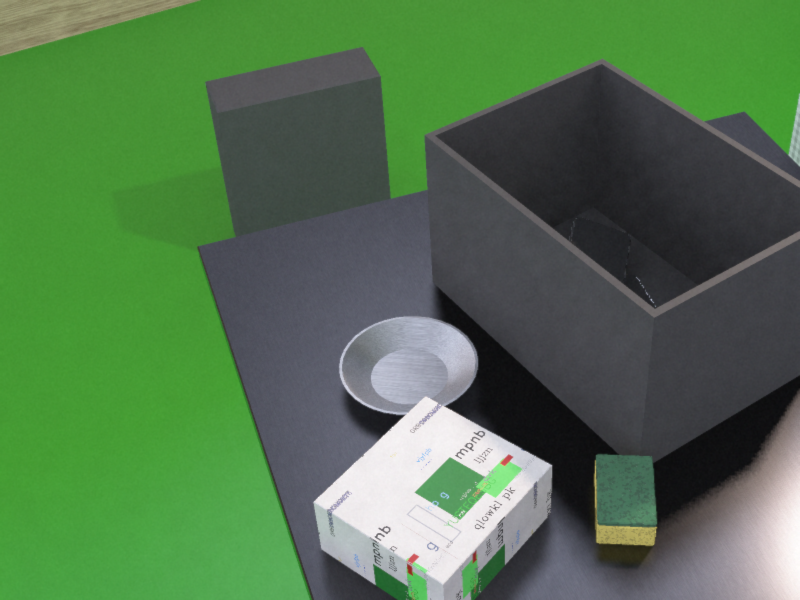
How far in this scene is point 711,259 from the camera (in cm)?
145.2

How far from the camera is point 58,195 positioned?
10.951 ft

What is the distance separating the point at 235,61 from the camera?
12.488 feet

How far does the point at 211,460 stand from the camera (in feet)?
8.517

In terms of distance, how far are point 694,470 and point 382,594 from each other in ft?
1.160

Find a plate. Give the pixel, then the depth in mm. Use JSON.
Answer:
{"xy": [408, 364], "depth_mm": 1423}

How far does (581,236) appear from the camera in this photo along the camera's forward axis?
1.491 metres

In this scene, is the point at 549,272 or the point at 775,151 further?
the point at 775,151

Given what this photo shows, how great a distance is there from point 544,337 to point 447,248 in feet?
0.604

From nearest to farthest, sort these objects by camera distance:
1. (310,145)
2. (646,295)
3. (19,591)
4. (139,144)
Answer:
(646,295) → (19,591) → (310,145) → (139,144)

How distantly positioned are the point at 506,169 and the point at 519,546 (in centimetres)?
47.9

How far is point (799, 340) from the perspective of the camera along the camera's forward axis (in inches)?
52.45

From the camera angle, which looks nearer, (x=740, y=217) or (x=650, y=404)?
(x=650, y=404)

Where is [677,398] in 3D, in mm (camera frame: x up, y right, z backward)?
(-100, 282, -1251)

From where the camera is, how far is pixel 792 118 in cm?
339.8

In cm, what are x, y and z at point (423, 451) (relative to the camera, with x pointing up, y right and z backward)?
(-15.1, 2.3, -122.8)

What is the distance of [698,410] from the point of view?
4.232 feet

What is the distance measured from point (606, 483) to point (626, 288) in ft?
0.670
